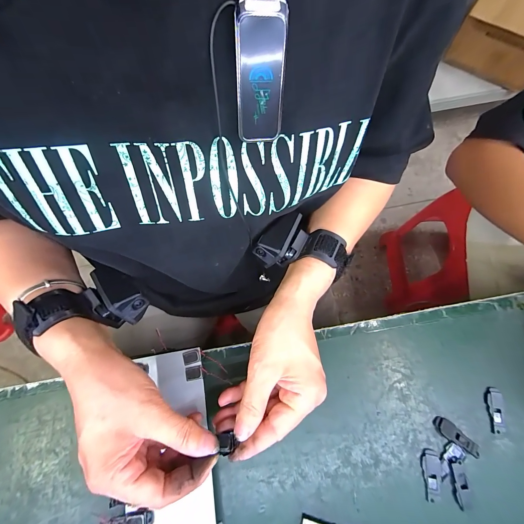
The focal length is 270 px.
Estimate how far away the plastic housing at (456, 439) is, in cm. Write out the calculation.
Edge pixels: (433, 419), (479, 454)
Physical size ≈ 5.6 cm
Size in the image = √((479 - 433)² + (454 - 419)²) = 58 px
Depth = focal length × physical size / size in the image = 270 × 5.6 / 58 = 26.1 cm
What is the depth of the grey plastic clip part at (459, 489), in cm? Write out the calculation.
Edge pixels: (457, 462), (464, 511)
Physical size ≈ 4.4 cm
Size in the image = √((464 - 457)² + (511 - 462)²) = 49 px
Depth = focal length × physical size / size in the image = 270 × 4.4 / 49 = 24.2 cm
